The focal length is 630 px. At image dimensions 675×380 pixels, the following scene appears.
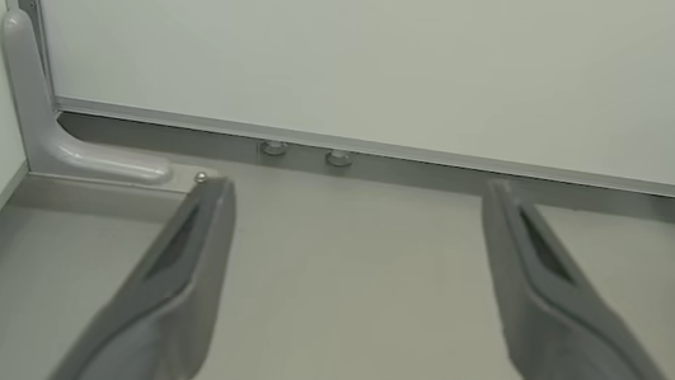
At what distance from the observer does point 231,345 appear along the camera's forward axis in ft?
2.068

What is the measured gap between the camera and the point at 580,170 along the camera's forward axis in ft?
2.696

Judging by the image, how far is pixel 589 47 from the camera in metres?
0.710

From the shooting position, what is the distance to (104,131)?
849 mm

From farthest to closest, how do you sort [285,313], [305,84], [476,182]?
[476,182] → [305,84] → [285,313]

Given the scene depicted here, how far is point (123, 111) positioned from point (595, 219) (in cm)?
65.9

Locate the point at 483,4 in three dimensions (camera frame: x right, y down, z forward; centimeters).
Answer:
(16.4, -20.8, 68.1)

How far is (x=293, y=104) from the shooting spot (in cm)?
76.8

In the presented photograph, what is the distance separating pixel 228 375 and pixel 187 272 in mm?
554

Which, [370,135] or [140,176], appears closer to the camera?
[140,176]

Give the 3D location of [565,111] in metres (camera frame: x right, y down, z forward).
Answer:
(0.284, -0.099, 0.764)

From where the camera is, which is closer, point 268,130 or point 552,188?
point 268,130

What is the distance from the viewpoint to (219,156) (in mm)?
854

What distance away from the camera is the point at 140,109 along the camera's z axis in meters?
0.778

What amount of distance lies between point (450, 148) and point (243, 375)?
38.8cm

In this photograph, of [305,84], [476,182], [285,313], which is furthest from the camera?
[476,182]

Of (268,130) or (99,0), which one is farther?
(268,130)

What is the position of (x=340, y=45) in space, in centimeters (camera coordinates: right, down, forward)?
(0.4, -17.0, 71.5)

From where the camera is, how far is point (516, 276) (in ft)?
0.282

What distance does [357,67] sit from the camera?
73.4cm

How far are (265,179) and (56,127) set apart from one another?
274 millimetres

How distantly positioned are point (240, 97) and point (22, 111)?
0.247m

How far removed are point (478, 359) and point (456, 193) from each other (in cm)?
27.3
